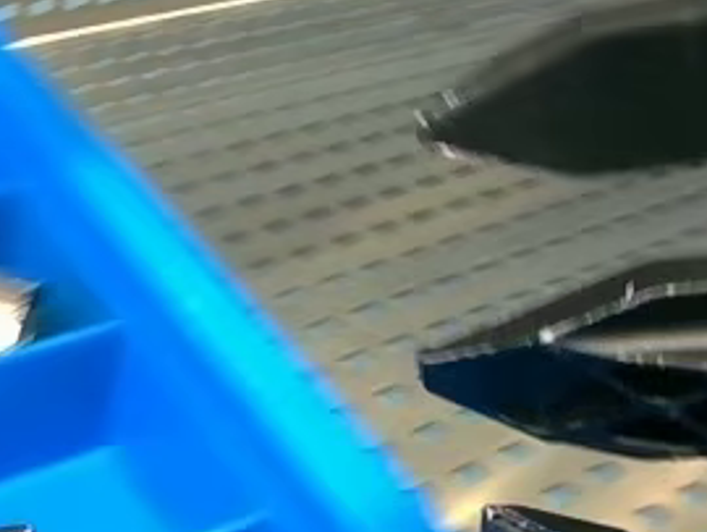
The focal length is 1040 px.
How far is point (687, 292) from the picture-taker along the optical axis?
0.440 feet

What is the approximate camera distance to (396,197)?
0.403 meters

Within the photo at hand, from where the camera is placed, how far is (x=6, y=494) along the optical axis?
8.49 inches

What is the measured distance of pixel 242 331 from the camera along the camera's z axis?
0.198 metres

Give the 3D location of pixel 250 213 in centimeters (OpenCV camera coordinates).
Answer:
(-3.8, -1.8, 37.9)

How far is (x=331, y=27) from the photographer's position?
51.3 centimetres

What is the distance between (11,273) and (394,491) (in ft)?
0.426

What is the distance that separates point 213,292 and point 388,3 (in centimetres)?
36.5

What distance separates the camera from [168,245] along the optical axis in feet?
0.701

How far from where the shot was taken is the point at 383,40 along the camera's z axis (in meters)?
0.510

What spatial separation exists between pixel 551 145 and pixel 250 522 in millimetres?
85

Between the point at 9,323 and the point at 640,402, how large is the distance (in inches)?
5.55

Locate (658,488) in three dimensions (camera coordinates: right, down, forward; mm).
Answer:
(86, 65, 308)

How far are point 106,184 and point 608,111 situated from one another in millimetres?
103

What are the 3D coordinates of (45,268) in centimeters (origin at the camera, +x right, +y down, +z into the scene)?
(-7.3, 0.0, 24.2)

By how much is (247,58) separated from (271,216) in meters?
0.123

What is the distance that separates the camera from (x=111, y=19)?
0.504 metres

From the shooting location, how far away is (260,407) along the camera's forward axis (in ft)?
0.601
